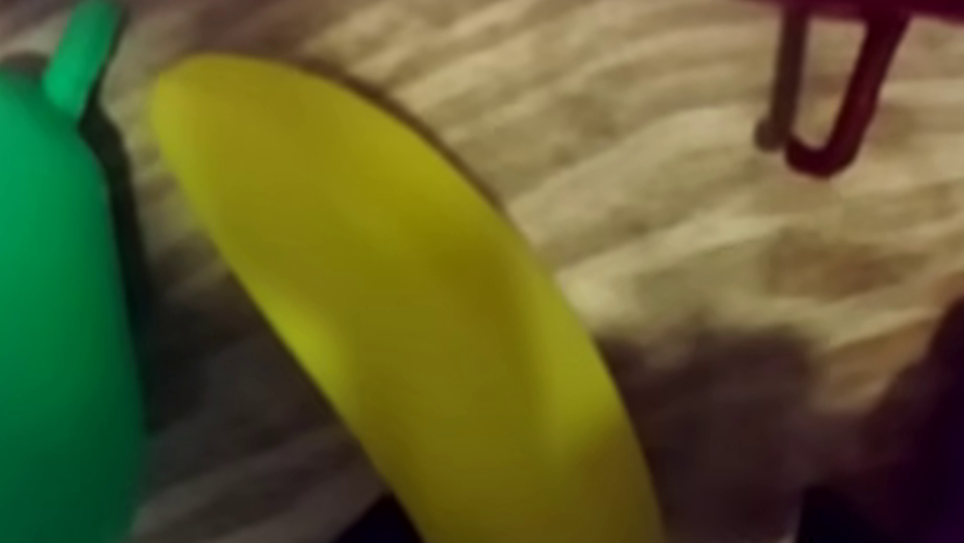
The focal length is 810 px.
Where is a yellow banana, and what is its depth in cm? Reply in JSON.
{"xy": [407, 294], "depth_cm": 8.8}
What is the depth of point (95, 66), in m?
0.096
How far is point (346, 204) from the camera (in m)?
0.087
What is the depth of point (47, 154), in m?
0.085
